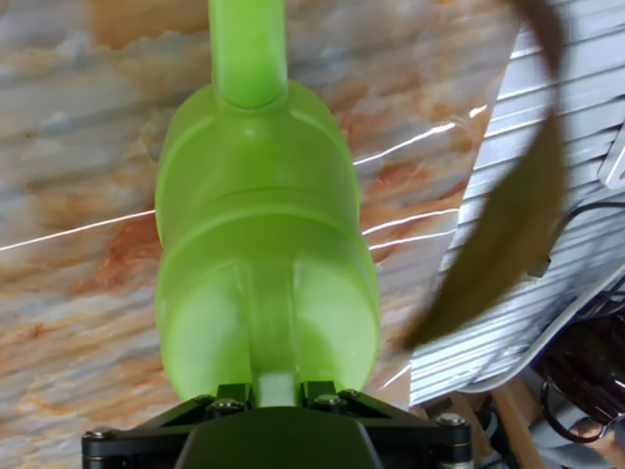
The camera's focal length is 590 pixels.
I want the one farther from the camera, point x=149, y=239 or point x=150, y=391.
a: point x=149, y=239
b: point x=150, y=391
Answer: b: point x=150, y=391
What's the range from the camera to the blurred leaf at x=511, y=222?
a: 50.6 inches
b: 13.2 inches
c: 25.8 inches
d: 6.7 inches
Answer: c: 25.8 inches
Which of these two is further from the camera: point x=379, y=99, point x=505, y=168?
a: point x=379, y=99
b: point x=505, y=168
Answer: b: point x=505, y=168
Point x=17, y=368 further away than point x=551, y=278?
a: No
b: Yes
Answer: a: No
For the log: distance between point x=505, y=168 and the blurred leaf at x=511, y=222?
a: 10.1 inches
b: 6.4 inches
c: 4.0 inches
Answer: c: 4.0 inches
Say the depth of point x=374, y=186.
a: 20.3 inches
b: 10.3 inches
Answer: a: 20.3 inches
